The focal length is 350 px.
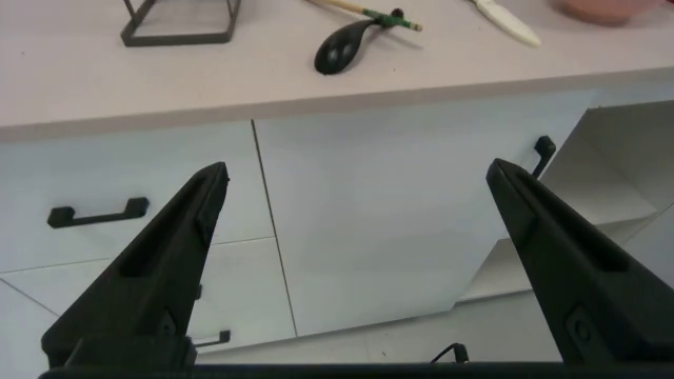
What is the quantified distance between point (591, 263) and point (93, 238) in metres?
0.51

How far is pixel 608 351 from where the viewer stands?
0.07 metres

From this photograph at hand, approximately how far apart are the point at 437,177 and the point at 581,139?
0.60 metres

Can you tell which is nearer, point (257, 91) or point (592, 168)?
point (257, 91)

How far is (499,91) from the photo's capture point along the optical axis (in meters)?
0.34

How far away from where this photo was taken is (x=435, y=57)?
358 millimetres

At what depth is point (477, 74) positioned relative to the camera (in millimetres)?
336

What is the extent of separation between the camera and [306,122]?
34.0cm

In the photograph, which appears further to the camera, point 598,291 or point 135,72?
point 135,72

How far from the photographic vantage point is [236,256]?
503 mm

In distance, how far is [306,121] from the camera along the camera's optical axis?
339 millimetres

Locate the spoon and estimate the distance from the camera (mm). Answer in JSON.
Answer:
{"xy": [348, 47], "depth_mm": 330}

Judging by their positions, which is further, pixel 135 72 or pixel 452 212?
pixel 452 212

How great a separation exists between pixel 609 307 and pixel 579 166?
0.85 metres

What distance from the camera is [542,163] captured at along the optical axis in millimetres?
440

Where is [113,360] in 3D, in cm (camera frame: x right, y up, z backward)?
(-4.0, -3.0, -6.2)

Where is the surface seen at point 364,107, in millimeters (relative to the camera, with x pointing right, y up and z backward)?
(28, 82, -323)

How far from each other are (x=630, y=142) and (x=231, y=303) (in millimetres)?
866
